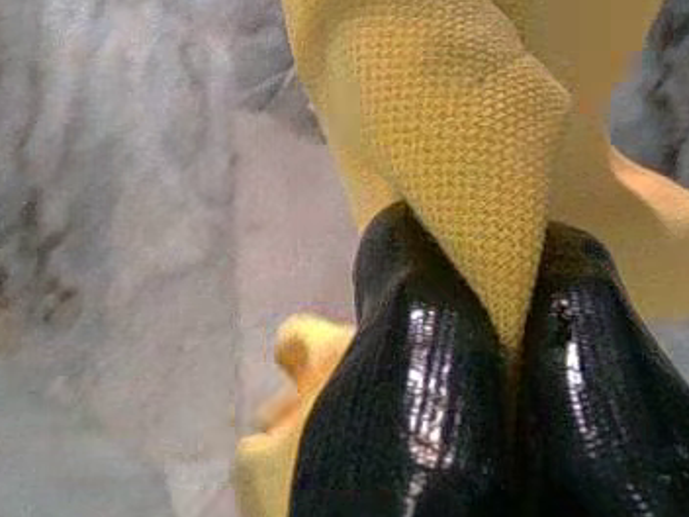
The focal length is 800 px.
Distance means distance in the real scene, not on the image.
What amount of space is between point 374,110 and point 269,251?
2.486 feet

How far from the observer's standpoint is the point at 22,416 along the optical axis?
2.517 feet

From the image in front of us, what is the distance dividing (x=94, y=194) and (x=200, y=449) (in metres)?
0.302

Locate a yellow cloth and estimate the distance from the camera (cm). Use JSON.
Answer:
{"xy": [443, 69], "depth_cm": 7.6}

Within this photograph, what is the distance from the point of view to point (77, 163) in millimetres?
887

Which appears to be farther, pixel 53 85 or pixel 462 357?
pixel 53 85

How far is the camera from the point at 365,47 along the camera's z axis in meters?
0.083

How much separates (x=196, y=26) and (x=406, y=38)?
948mm

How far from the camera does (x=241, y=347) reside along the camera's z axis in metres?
0.789

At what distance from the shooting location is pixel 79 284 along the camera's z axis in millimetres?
823

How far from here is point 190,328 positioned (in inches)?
31.43

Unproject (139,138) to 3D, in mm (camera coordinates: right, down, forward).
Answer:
(-225, -135, 900)

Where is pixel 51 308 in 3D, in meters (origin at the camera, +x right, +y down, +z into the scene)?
(-0.284, 0.048, 0.813)

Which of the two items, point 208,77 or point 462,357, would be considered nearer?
point 462,357

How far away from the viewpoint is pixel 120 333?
0.799m

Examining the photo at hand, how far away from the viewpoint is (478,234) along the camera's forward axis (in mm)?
69

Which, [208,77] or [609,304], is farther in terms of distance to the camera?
[208,77]
